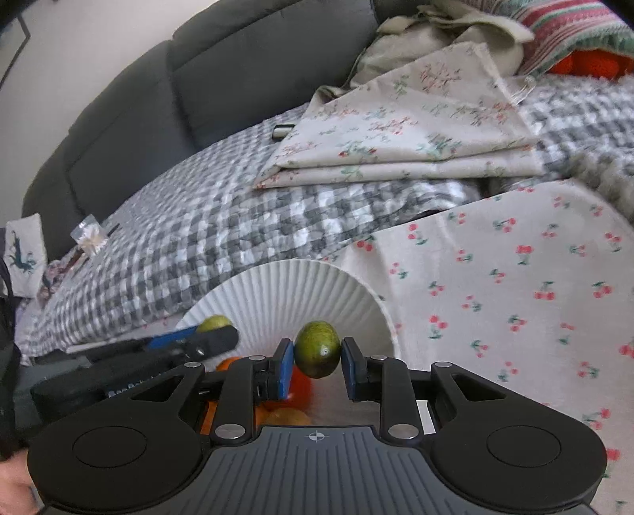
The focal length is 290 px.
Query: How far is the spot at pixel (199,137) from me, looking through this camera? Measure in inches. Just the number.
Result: 28.2
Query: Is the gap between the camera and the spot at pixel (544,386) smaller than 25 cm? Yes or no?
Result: Yes.
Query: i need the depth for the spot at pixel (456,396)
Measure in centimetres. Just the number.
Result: 6.7
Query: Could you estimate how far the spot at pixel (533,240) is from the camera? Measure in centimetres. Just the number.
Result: 17.9
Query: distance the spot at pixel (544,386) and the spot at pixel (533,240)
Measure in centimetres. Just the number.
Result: 11.0
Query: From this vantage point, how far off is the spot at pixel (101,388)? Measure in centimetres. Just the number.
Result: 10.1
